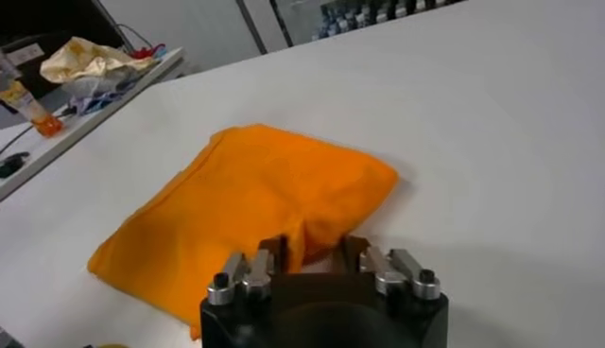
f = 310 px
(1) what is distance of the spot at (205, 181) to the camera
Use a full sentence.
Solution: The distance from the camera to the spot at (205, 181) is 14.4 inches.
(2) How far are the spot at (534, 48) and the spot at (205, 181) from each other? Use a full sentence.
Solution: The estimated distance from the spot at (205, 181) to the spot at (534, 48) is 14.9 inches.
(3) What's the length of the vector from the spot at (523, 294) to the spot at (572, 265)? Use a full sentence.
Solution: As the crow flies, the spot at (523, 294) to the spot at (572, 265) is 1.2 inches.
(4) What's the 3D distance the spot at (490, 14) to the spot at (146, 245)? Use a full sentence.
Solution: Taking depth into account, the spot at (490, 14) and the spot at (146, 245) are 19.7 inches apart.
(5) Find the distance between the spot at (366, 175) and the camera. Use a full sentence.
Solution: From the lens, the spot at (366, 175) is about 10.2 inches away.
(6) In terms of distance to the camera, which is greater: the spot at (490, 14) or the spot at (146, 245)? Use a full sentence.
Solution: Out of the spot at (490, 14) and the spot at (146, 245), the one further from the camera is the spot at (490, 14).
